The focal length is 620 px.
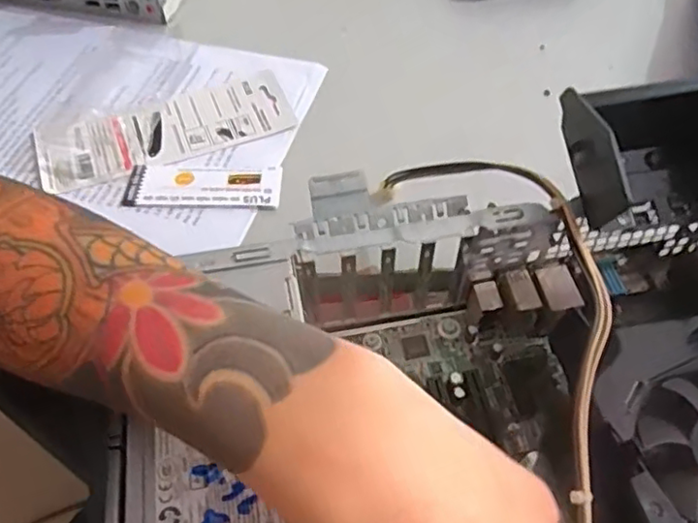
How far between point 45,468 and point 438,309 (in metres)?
1.13

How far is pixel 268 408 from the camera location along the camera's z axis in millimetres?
177

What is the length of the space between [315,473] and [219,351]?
1.87 inches

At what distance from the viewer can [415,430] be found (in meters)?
0.18

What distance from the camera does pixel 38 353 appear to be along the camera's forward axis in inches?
8.13

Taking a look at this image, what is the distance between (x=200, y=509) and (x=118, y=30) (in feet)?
1.48

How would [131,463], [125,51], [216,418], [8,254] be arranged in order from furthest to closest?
[125,51], [131,463], [8,254], [216,418]

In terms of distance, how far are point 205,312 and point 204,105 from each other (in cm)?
32.3

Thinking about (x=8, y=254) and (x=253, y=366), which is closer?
(x=253, y=366)

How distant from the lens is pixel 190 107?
0.48 meters

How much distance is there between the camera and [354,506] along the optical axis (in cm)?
16.6

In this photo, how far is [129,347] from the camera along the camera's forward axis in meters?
0.19

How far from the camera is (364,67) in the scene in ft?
1.86

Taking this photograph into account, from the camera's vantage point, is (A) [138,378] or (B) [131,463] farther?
(B) [131,463]

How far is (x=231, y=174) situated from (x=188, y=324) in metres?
0.25

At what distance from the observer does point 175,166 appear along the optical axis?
44.1 cm

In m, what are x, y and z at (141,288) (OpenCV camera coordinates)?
(-0.068, 0.009, 0.203)

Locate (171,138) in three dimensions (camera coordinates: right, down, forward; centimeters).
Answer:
(-13.2, -9.1, 45.8)

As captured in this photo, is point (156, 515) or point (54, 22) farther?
point (54, 22)

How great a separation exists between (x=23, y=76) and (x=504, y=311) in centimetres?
43.1

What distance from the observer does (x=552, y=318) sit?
13.21 inches

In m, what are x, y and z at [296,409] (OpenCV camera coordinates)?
(-0.015, 0.042, 0.176)

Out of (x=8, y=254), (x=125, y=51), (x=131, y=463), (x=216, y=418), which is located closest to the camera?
(x=216, y=418)
